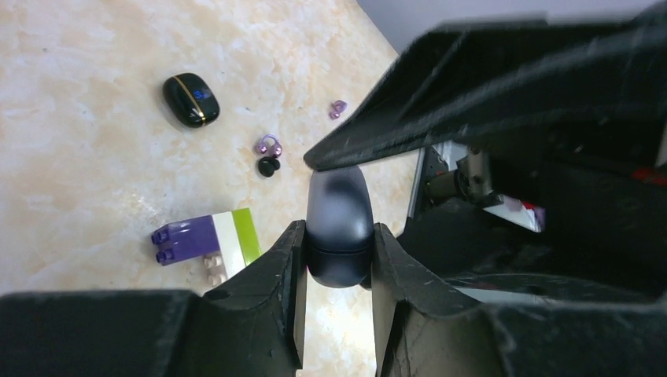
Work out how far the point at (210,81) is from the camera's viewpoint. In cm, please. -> 36.9
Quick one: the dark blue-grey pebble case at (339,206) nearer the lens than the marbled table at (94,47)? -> Yes.
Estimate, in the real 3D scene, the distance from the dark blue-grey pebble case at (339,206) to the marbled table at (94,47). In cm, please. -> 30.3
